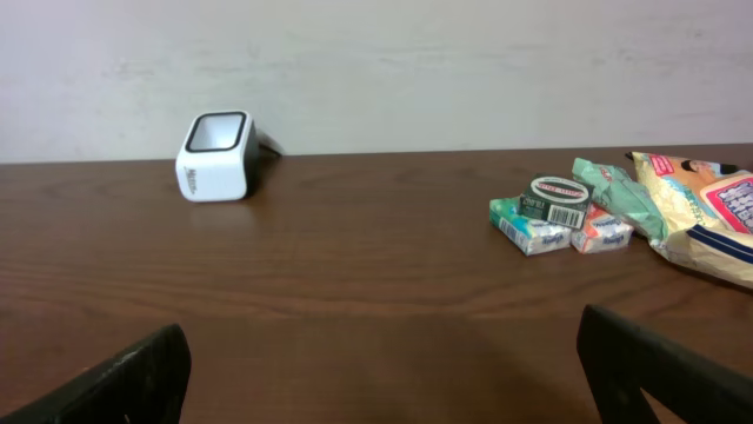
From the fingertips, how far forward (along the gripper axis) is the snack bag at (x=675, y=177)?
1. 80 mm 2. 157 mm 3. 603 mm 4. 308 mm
4
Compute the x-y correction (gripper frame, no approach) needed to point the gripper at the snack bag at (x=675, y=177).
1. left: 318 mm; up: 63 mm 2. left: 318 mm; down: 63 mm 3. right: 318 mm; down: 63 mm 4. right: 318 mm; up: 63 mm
3
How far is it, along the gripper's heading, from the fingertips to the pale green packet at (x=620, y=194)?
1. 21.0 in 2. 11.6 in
2
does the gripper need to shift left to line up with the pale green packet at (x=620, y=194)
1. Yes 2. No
2
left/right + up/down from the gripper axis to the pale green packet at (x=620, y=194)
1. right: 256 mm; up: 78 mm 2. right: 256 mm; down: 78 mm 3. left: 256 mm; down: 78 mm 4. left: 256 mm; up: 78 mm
2
